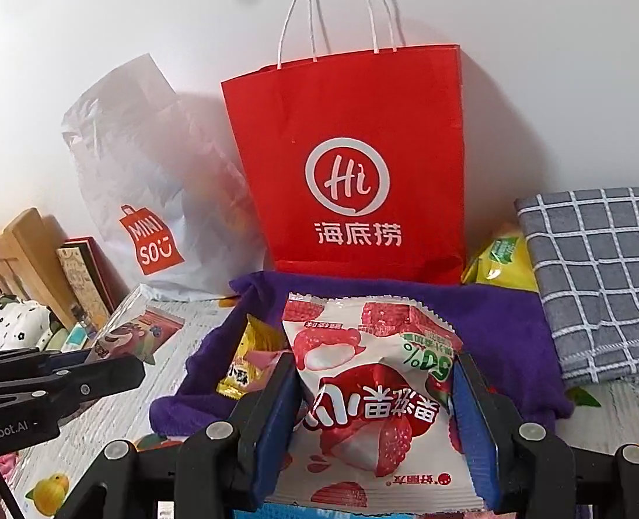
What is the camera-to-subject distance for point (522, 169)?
0.38m

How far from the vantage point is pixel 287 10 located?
0.34 metres

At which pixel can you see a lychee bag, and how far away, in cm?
(377,399), 9.5 cm

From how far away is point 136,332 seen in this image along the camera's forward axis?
183 mm

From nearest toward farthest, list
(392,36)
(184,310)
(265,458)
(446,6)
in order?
1. (265,458)
2. (446,6)
3. (392,36)
4. (184,310)

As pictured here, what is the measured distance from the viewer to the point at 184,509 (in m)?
0.05

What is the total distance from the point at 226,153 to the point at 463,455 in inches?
17.96

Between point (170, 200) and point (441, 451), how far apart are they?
38.1 centimetres

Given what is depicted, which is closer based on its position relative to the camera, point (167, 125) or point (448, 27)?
point (448, 27)

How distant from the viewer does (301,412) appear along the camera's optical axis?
0.337 feet

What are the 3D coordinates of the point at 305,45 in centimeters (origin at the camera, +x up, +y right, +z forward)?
(24.9, -2.5, 36.7)

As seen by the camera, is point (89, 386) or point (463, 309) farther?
point (463, 309)

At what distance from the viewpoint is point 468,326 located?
0.34 m

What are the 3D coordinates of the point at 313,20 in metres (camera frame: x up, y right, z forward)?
(0.273, -0.017, 0.346)

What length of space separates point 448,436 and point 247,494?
0.195ft

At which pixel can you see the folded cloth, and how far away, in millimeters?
(637, 277), 278 millimeters

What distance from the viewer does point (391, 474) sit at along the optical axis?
86 millimetres

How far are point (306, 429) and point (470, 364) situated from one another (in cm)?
5.3

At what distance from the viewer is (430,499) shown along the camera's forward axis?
0.08 meters
